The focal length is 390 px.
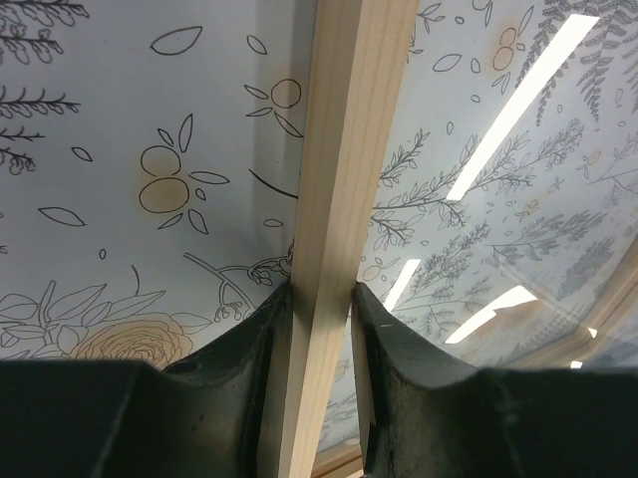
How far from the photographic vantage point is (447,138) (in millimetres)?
141

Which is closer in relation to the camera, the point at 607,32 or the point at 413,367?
the point at 413,367

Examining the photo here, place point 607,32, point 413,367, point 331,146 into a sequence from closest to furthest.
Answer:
point 413,367 → point 331,146 → point 607,32

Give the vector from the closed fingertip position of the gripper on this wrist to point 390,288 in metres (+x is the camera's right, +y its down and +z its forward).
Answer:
(0.033, 0.003, 0.034)

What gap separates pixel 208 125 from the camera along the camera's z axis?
9.9 centimetres

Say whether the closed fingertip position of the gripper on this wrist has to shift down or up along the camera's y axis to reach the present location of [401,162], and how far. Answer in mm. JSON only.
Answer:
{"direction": "up", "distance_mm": 47}

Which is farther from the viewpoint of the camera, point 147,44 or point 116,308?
point 116,308

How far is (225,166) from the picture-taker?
0.108m

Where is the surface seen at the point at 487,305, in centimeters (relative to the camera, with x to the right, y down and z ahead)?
(10.4, 4.2, 24.8)

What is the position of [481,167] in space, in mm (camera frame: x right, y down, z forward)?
(65, -30, 161)

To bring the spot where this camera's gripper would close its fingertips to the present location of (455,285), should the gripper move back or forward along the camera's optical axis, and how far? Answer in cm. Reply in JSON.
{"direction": "forward", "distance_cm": 6.2}

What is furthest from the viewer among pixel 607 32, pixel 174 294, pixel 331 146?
pixel 607 32

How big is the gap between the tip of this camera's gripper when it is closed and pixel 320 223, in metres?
0.042

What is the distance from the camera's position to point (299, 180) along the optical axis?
12.2cm

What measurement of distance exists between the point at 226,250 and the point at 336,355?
0.062 metres

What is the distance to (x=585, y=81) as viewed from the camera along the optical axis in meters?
0.158

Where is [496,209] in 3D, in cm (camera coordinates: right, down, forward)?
(8.2, -1.5, 18.5)

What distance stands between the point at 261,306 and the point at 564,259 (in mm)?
234

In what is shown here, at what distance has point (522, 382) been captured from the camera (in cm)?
3.3

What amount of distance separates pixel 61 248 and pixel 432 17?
0.389 ft

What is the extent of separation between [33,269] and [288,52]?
8.6 centimetres

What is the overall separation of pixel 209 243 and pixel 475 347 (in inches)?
9.07

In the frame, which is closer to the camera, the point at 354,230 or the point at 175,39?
the point at 175,39

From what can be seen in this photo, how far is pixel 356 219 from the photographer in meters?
0.116

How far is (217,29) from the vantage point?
0.285 feet

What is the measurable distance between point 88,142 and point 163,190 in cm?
2.1

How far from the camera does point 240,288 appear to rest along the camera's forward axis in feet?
0.455
